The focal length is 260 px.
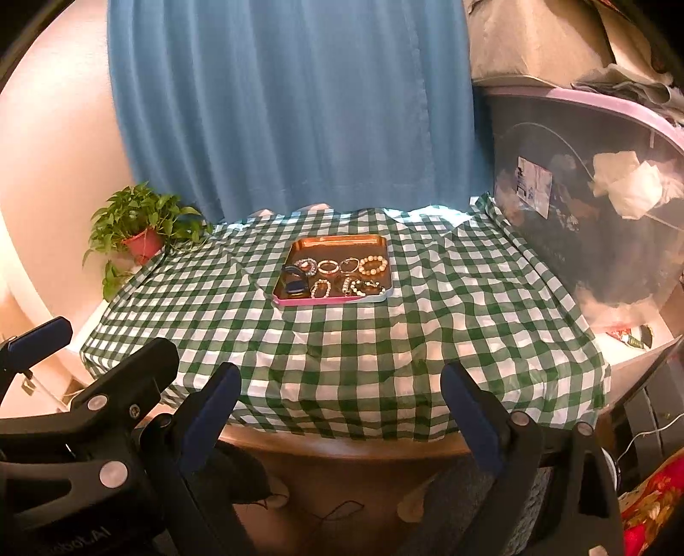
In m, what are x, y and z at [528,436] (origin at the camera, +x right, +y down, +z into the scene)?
(0.060, 0.047, 0.059)

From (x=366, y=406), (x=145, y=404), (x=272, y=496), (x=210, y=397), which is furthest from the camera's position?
(x=272, y=496)

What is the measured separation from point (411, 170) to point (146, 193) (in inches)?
34.07

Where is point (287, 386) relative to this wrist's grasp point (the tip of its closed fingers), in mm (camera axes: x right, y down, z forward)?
(-85, 114, 260)

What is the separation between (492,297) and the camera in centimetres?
47.7

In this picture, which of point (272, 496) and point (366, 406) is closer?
point (366, 406)

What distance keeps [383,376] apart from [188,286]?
1.885ft

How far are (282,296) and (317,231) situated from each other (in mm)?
292

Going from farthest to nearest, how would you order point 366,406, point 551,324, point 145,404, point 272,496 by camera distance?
point 272,496 → point 551,324 → point 366,406 → point 145,404

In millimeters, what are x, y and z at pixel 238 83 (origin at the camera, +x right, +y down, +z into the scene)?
(-327, -662, 600)

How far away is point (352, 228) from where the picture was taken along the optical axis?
76.9 centimetres

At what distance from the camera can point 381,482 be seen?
2.095ft

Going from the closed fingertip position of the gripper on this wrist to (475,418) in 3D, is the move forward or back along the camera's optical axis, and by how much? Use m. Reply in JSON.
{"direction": "back", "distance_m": 0.051}

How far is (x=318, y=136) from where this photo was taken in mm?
708

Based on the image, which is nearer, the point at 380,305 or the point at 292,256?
the point at 380,305

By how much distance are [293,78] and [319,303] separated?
2.226 feet

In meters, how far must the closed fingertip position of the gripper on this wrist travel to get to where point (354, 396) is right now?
0.262

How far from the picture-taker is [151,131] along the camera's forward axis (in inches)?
24.88

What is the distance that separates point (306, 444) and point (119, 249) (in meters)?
0.908

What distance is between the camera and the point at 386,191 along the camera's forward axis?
764mm

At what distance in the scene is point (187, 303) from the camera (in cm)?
59.0

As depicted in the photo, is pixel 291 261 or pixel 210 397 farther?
pixel 291 261

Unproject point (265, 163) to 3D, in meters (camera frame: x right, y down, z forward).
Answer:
(-0.249, -0.418, 0.767)

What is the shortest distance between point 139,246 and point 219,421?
2.973 ft

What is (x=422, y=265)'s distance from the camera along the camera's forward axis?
58.3 centimetres

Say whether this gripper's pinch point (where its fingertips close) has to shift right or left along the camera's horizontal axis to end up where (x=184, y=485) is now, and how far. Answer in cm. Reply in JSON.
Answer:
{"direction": "left", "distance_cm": 4.2}

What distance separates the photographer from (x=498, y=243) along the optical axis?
24.58 inches
